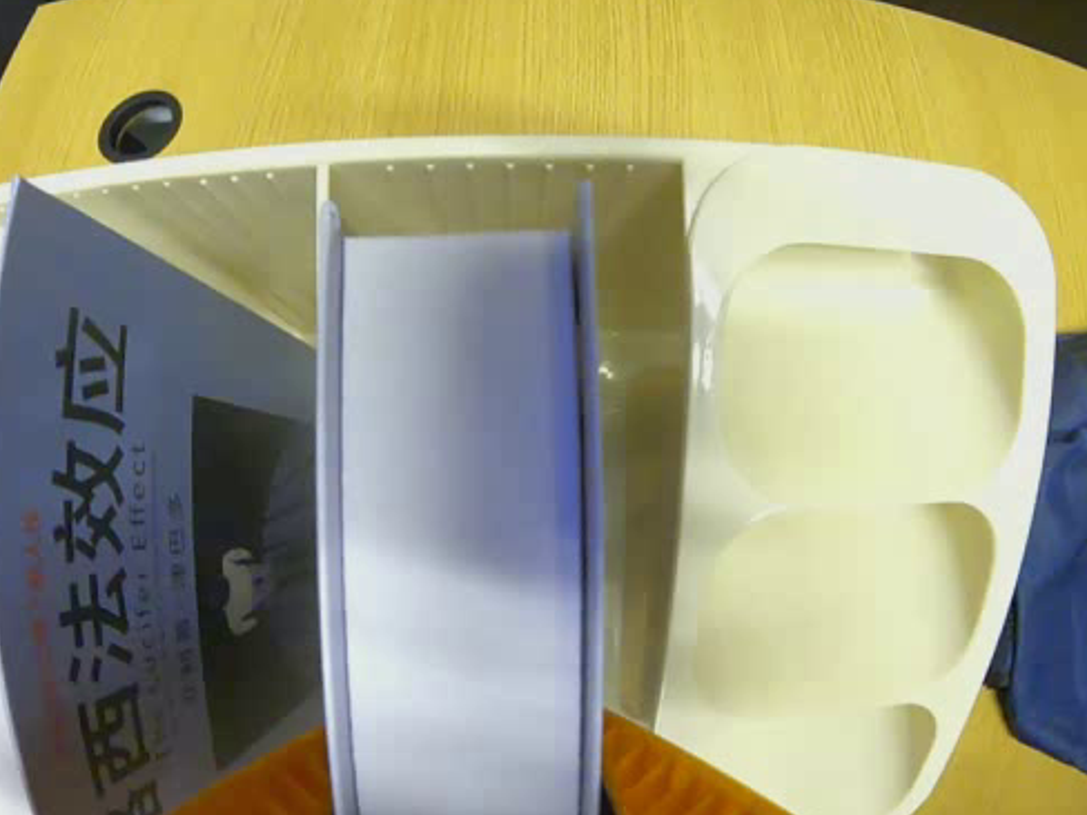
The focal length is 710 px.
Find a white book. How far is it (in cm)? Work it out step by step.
Pixel: (462, 548)
Edges: (324, 632), (600, 625)
Apparent span = sqrt((600 - 324)^2 + (632 - 625)^2) = 276 px
Real span: about 4.0 cm
Depth = focal length * real span / apparent span = 710 * 4.0 / 276 = 10.3 cm
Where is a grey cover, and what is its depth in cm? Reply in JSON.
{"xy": [105, 548], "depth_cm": 11.4}
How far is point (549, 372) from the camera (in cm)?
10.0
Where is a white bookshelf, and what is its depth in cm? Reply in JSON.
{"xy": [865, 348], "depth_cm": 13.8}
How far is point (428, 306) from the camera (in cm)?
10.1
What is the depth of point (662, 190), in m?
0.139
